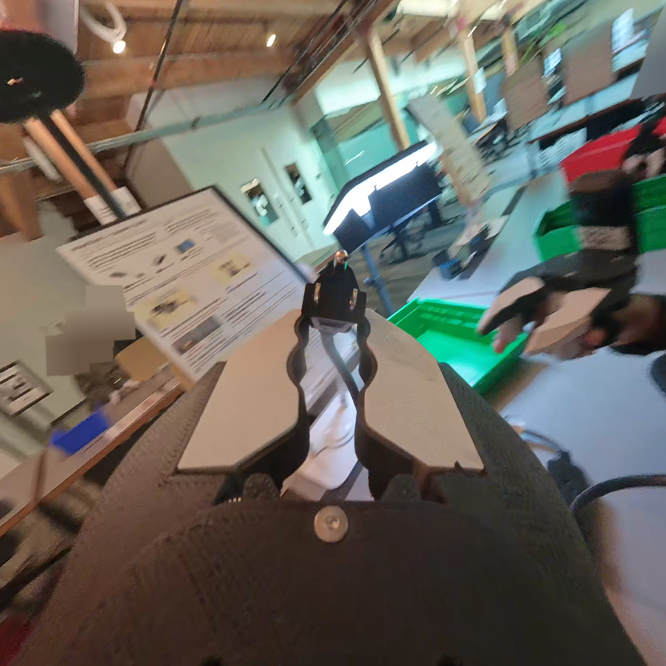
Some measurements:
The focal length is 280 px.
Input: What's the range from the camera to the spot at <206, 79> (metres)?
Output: 3.912
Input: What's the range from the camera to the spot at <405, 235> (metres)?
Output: 3.893
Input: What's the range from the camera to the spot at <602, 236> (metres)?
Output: 0.277
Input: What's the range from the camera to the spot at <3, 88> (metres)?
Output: 0.885
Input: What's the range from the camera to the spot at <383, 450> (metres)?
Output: 0.068
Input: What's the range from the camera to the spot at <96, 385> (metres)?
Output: 1.946
